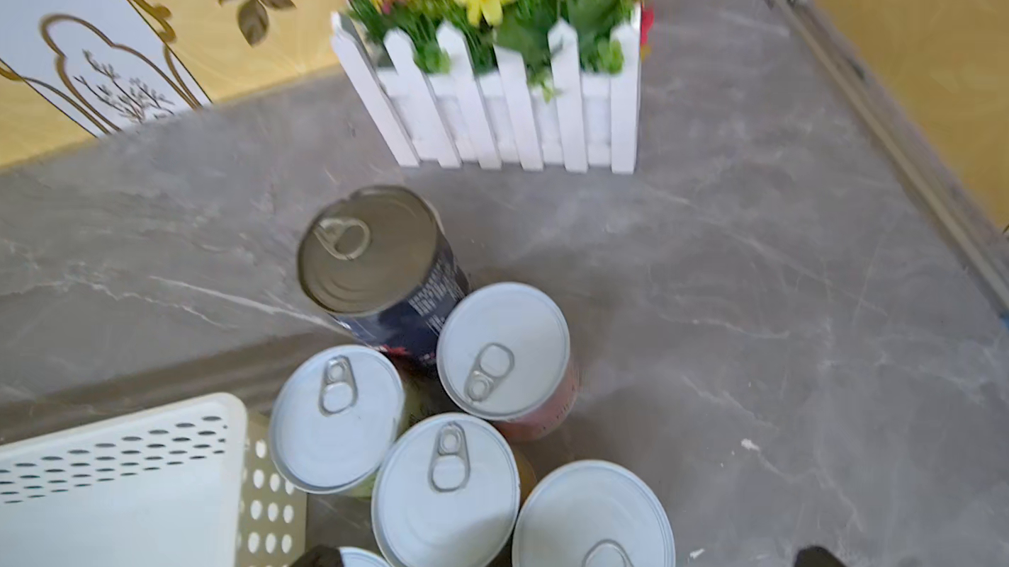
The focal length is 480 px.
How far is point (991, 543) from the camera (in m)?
0.264
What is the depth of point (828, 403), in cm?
30.1
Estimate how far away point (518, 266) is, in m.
0.361
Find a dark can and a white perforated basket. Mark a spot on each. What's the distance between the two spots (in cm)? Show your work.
Dark can: at (381, 274), depth ≈ 24.1 cm
White perforated basket: at (98, 524), depth ≈ 30.6 cm
Offset in the image plane ≈ 25.3 cm
Depth offset = 30.6 − 24.1 = 6.5 cm
Straight-line distance = √(offset in the image plane² + depth offset²) = √(25.3² + 6.5²) = 26.1 cm
